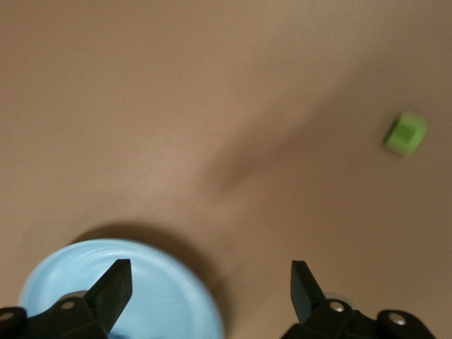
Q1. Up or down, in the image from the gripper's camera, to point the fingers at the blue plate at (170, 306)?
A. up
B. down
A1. B.

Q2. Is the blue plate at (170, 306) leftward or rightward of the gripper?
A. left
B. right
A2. A.

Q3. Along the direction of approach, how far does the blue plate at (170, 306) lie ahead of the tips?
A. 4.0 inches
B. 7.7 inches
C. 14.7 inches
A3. A.

